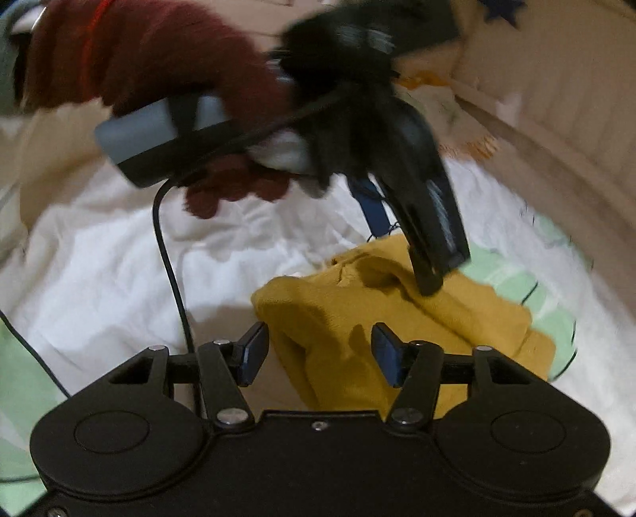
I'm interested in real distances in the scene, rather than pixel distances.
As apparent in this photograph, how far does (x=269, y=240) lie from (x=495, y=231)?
1.250 feet

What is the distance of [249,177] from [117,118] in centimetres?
6.8

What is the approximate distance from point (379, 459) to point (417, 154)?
10.5 cm

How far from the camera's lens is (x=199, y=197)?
13.0 cm

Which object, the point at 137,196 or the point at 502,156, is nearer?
the point at 137,196

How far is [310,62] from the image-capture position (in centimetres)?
10.8

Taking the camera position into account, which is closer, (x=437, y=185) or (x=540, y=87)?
(x=437, y=185)

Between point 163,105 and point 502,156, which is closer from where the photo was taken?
point 163,105

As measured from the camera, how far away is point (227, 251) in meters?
0.215

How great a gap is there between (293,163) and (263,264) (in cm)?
10.8

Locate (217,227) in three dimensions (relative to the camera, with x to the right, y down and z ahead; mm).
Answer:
(-85, -28, 231)

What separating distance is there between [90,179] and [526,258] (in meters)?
0.581

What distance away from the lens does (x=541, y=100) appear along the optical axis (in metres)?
0.755

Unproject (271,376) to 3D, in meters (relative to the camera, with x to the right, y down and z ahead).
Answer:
(-0.027, 0.062, 0.151)

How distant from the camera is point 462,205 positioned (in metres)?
0.464

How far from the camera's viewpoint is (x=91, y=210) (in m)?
0.179

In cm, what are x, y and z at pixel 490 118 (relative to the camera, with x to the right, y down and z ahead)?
(66.2, -56.1, 93.4)

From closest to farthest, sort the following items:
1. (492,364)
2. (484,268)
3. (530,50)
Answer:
1. (492,364)
2. (484,268)
3. (530,50)

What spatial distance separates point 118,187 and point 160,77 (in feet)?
0.551

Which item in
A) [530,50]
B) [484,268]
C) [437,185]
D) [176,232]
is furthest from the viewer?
[530,50]

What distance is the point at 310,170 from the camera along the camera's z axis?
0.421 feet

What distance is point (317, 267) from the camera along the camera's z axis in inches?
9.18

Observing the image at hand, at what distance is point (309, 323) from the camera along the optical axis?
16.4cm
